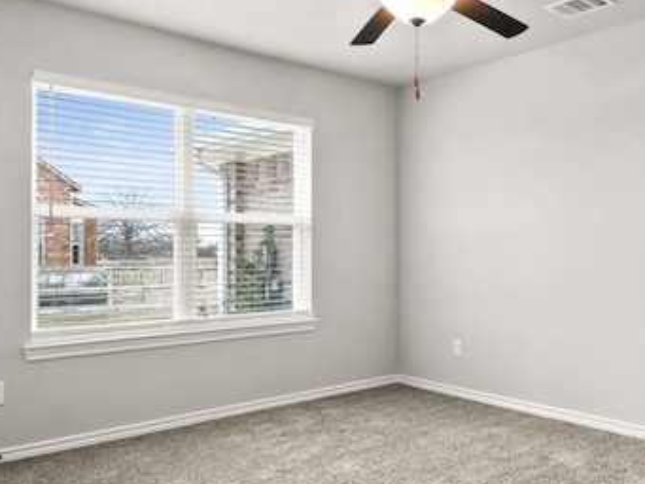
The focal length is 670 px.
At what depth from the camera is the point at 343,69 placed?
4.94m

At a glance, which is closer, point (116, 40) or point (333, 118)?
point (116, 40)

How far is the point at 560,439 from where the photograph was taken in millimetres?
3703

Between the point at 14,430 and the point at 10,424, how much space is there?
0.12ft

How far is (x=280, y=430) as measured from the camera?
408 centimetres

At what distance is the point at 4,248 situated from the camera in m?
3.71

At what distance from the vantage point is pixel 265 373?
15.3 ft

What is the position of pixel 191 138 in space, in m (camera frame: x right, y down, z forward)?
(-0.82, -0.66, 4.45)

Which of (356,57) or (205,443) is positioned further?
(356,57)

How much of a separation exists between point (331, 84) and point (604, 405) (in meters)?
2.96

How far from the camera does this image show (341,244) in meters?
5.09

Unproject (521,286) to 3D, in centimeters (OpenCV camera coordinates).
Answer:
(135, 30, 445)

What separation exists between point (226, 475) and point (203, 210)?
180cm

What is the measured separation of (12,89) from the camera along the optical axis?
3746mm

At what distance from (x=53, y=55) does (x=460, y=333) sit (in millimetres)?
3154

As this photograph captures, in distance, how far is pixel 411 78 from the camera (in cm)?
515

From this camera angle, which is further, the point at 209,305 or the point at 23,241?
the point at 209,305

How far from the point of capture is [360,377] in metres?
5.19

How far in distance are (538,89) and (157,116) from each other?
2437 mm

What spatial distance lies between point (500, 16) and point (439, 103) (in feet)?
7.54

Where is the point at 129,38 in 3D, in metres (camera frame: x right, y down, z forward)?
(-1.11, -1.19, 4.13)
